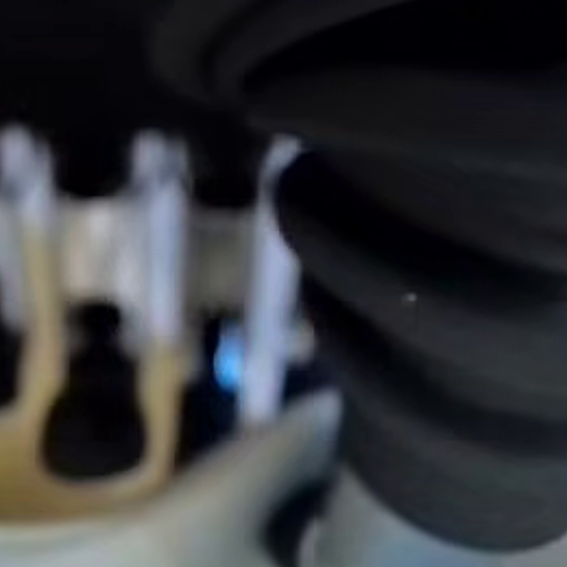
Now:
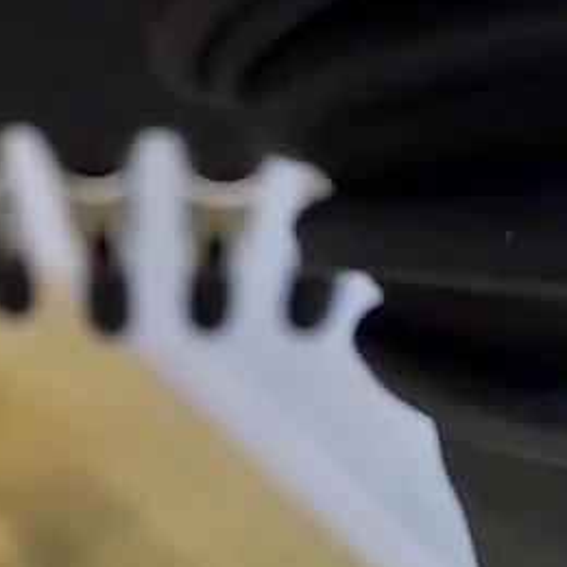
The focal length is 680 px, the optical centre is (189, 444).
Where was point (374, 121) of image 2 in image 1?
on the gripper
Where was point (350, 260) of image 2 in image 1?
on the gripper
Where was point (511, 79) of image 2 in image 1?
on the gripper
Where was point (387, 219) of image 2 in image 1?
on the gripper
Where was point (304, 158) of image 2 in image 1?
on the gripper
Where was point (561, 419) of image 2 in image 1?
on the gripper
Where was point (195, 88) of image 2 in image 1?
on the gripper
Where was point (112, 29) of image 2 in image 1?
on the gripper
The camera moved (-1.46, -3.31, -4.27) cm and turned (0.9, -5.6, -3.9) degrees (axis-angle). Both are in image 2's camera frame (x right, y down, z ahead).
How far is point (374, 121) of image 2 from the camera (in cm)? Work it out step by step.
Same point in image 1: it moves with the camera, so can't triangulate
Estimated depth ≈ 6.5 cm
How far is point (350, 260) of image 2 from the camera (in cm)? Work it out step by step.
Same point in image 1: it moves with the camera, so can't triangulate
Estimated depth ≈ 7.3 cm
